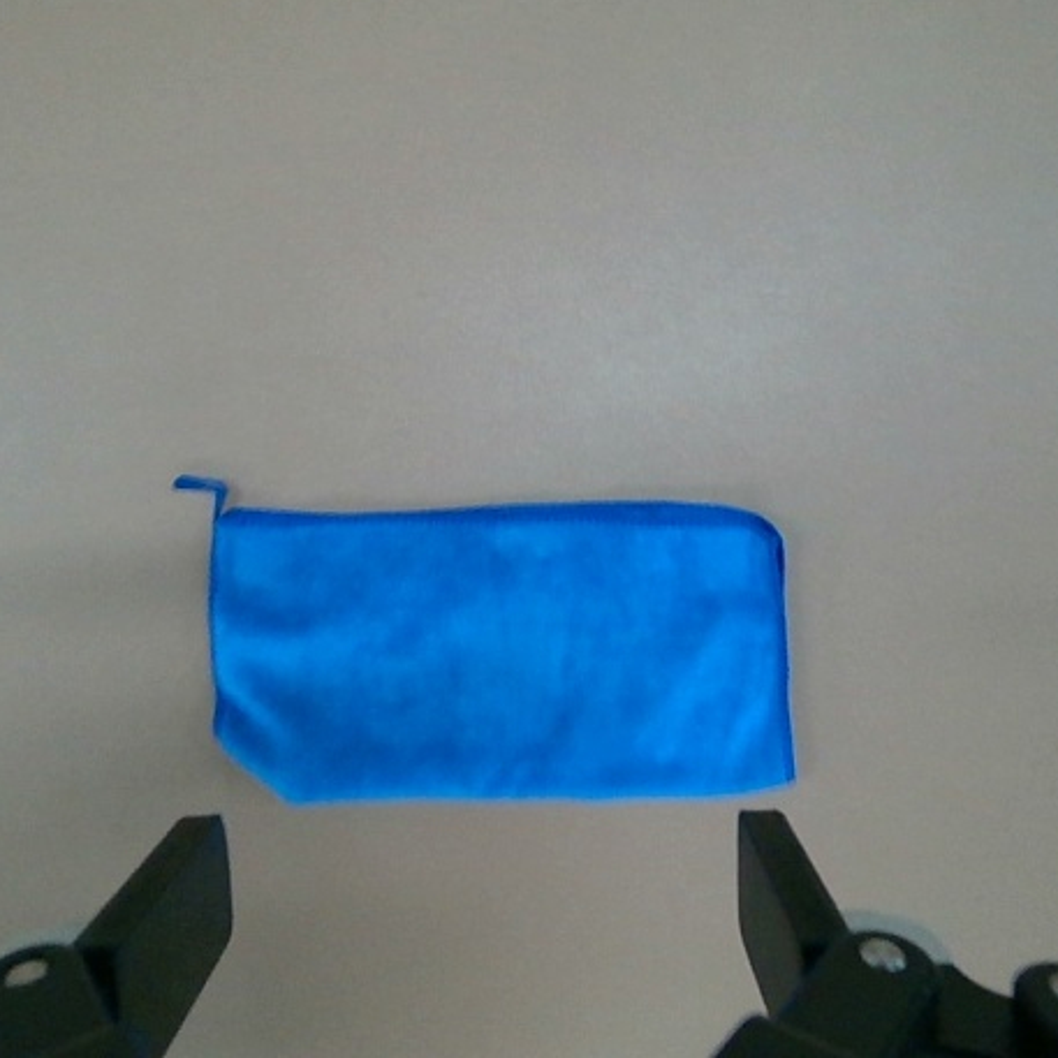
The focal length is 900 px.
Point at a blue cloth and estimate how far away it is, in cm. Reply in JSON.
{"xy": [579, 651], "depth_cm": 44.5}
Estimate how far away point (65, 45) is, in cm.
42.1
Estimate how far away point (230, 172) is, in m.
0.426
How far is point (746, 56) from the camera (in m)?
0.422
